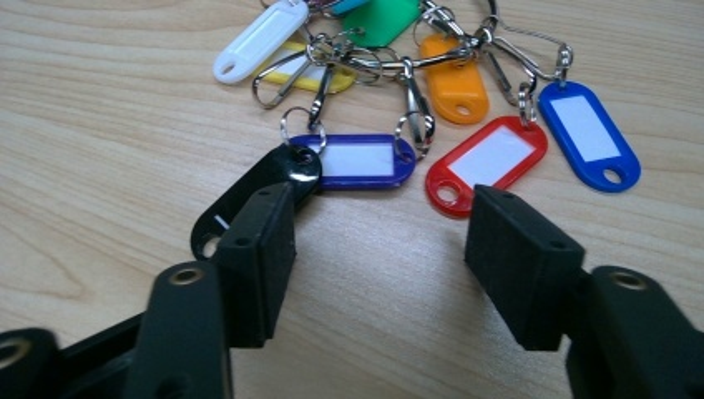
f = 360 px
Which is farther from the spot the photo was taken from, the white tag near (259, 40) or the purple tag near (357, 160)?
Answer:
white tag
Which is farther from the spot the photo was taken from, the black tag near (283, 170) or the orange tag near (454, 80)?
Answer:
orange tag
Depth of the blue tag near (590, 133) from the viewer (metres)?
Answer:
0.128
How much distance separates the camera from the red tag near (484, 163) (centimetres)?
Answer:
12.2
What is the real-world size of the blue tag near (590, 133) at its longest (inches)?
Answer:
1.9
